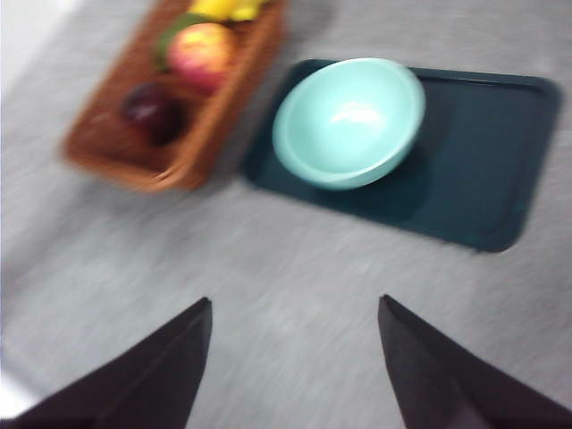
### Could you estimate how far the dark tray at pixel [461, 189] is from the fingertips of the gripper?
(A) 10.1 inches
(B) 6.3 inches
(A)

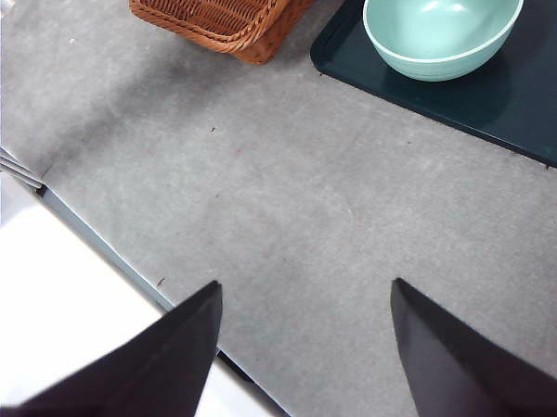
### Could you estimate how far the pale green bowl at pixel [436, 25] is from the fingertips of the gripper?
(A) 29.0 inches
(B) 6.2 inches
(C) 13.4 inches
(C)

